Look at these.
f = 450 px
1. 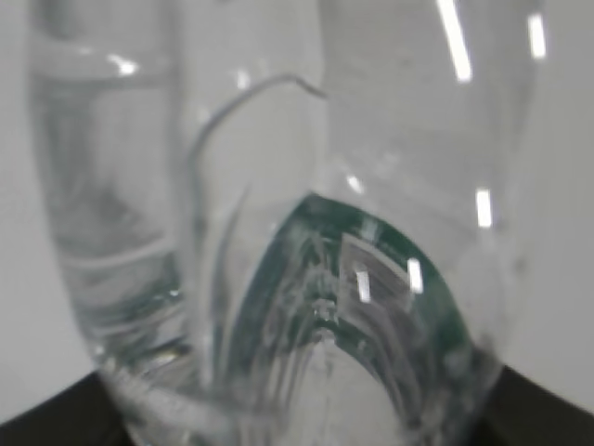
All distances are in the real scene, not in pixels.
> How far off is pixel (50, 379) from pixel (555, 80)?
42.5 cm
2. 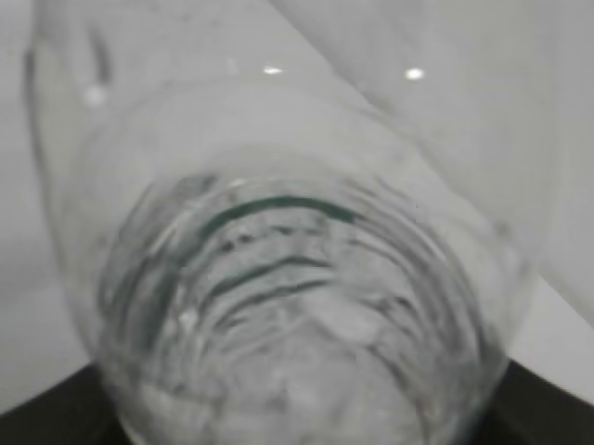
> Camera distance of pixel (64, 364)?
25.3 cm
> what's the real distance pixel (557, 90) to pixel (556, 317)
20.1 cm
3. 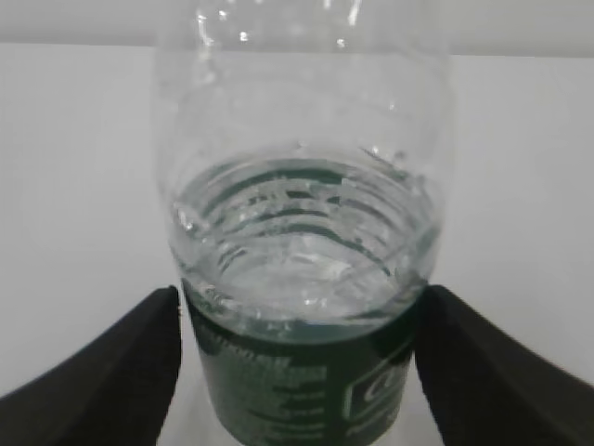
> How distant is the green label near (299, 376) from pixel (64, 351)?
12.6 cm
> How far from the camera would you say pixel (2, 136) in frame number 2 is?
35.4 cm
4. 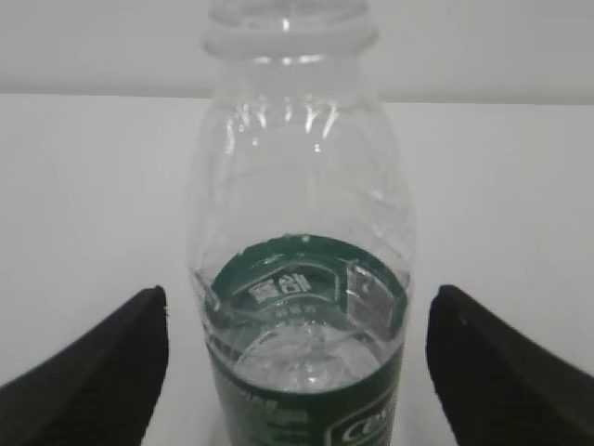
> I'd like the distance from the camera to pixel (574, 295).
22.4 cm
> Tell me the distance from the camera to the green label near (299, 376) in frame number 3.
9.4 cm
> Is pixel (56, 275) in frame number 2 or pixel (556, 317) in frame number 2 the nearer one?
Pixel (56, 275) in frame number 2
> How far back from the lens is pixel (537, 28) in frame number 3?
40.1 cm
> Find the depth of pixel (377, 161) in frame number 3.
27.2 cm
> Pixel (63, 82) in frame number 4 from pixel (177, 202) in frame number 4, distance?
26.2 cm
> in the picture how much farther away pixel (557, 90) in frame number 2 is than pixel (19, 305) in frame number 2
14.4 cm
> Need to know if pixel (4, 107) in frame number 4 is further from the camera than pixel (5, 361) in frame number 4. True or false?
True
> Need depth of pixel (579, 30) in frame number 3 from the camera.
40.2 cm
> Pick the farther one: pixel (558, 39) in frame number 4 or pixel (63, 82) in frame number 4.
Pixel (63, 82) in frame number 4
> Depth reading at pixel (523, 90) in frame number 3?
33.2 cm
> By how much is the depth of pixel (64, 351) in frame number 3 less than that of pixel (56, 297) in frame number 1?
18.2 cm
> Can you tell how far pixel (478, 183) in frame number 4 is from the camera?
30.4 cm
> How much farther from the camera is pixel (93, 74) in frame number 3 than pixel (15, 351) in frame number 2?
11.9 cm
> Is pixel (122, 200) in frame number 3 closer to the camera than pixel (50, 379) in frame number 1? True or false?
True
